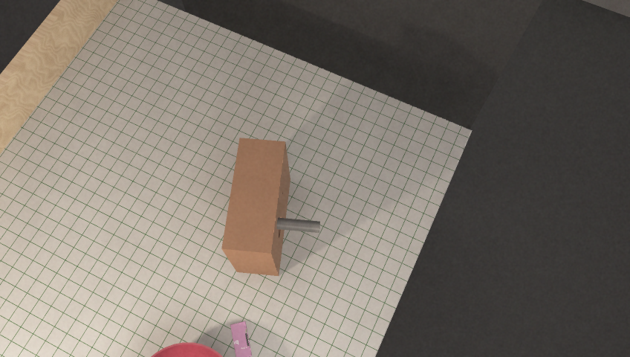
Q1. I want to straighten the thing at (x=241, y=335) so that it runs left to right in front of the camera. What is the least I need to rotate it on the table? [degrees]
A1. 77

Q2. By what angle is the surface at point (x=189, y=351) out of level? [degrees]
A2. 61

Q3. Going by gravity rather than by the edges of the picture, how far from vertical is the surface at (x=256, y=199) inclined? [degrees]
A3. 90

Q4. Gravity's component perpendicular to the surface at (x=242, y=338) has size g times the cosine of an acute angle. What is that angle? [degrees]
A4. 0

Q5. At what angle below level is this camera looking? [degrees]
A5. 68

